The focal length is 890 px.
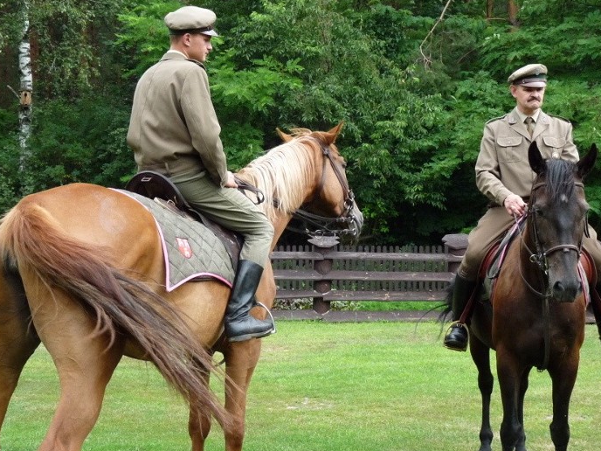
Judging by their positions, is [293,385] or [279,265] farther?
[279,265]

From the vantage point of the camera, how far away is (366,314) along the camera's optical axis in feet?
62.7

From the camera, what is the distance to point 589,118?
2083 cm

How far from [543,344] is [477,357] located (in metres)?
1.86

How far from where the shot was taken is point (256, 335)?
210 inches

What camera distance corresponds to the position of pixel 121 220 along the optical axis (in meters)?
4.47

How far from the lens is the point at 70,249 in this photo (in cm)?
408

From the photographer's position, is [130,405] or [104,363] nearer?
[104,363]

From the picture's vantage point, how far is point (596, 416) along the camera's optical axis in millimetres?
9187

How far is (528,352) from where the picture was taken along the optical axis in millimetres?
5776

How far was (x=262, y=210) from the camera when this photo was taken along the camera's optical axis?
617 centimetres

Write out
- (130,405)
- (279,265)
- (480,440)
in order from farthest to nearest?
(279,265) → (130,405) → (480,440)

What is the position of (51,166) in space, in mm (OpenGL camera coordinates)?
(-7489, 1776, -26871)

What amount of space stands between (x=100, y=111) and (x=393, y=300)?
1254 cm

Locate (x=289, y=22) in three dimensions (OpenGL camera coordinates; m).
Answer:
(-0.29, 5.40, -23.66)

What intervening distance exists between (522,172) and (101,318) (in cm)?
368

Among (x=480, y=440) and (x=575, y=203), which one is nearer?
(x=575, y=203)

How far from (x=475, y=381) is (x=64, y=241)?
819 cm

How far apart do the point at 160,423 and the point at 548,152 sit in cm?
459

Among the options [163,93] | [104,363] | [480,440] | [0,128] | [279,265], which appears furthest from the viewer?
[0,128]

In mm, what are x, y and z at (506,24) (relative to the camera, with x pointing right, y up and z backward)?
(6368, 6204, -27492)

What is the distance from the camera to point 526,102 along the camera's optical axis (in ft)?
21.7

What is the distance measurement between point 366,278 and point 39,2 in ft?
40.1
